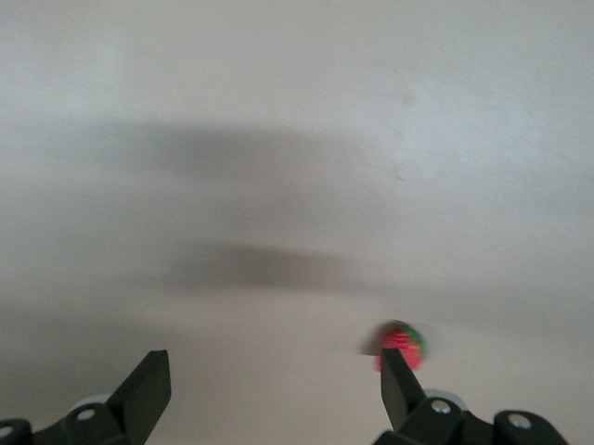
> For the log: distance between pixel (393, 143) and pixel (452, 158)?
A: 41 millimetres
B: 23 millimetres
A
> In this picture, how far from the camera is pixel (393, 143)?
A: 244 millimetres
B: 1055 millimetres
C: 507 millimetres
A
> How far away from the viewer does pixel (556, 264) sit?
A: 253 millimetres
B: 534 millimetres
A
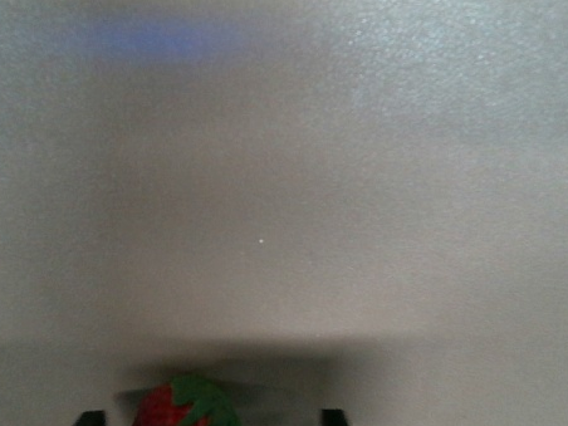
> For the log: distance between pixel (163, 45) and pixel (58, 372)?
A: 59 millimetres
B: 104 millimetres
B
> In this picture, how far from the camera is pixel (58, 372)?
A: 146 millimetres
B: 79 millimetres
A
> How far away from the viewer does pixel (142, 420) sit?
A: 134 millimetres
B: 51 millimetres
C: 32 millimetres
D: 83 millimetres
A
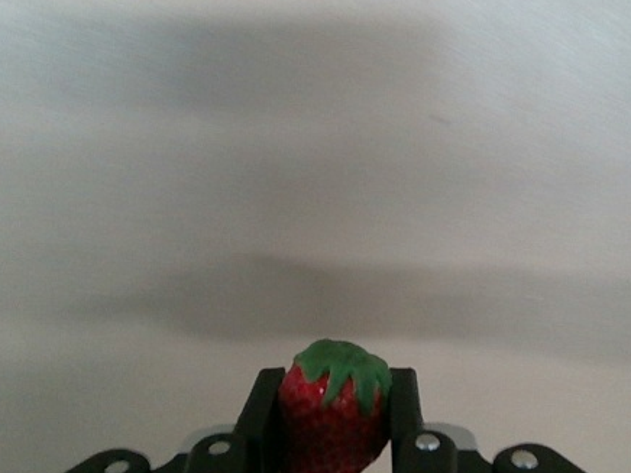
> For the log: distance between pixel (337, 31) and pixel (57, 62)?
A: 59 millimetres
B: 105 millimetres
B
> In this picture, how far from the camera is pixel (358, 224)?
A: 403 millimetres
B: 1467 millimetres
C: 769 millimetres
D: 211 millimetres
D
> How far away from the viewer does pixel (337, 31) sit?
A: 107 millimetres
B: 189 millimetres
B
